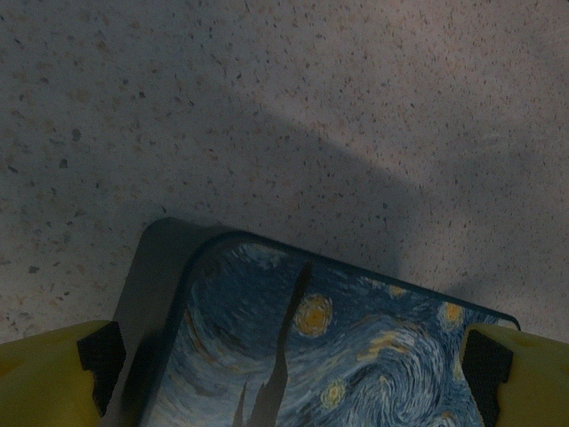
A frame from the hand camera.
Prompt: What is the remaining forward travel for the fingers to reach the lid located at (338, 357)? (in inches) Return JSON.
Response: {"result_in": 0.3}

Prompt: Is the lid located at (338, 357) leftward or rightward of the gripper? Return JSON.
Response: {"result": "right"}

